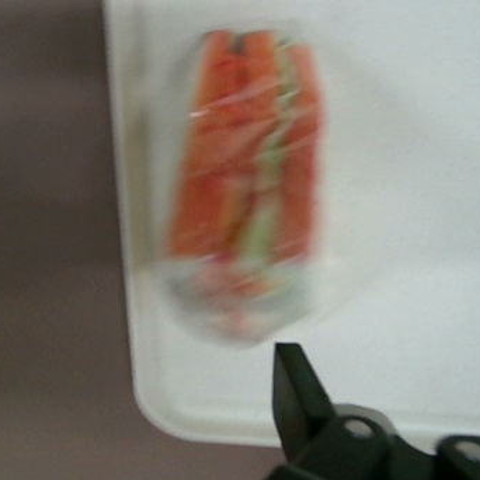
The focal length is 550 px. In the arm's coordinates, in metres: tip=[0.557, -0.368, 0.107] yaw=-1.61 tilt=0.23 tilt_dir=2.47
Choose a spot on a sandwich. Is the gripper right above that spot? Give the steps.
Sandwich: at (246, 202)
Going straight down, the gripper lands at: (167, 211)
Offset right in the picture ≈ 0.037 m
Offset up in the picture ≈ 0.013 m
Picture right, in the arm's axes = (cos(yaw), sin(yaw)) = (cos(-1.61), sin(-1.61)) = (-0.039, -0.999)
Picture up, in the arm's axes = (-sin(yaw), cos(yaw)) = (0.999, -0.039)
Move = offset right * picture right + offset up * picture up = 0.037 * (-0.039, -0.999) + 0.013 * (0.999, -0.039) = (0.012, -0.037) m
Target = tip + move = (0.557, -0.368) + (0.012, -0.037) = (0.569, -0.405) m
Length of the move = sqrt(0.012^2 + (-0.037)^2) = 0.039 m
Lined up (within 0.02 m)? 0.039 >= 0.02, so no
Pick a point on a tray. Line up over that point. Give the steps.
Tray: at (470, 42)
Going straight down, the gripper lands at: (167, 211)
Offset right in the picture ≈ 0.123 m
Offset up in the picture ≈ 0.080 m
Picture right, in the arm's axes = (cos(yaw), sin(yaw)) = (cos(-1.61), sin(-1.61)) = (-0.039, -0.999)
Picture up, in the arm's axes = (-sin(yaw), cos(yaw)) = (0.999, -0.039)
Move = offset right * picture right + offset up * picture up = 0.123 * (-0.039, -0.999) + 0.080 * (0.999, -0.039) = (0.075, -0.126) m
Target = tip + move = (0.557, -0.368) + (0.075, -0.126) = (0.632, -0.494) m
Length of the move = sqrt(0.075^2 + (-0.126)^2) = 0.147 m
Already lined up (within 0.02 m)? 0.147 >= 0.02, so no
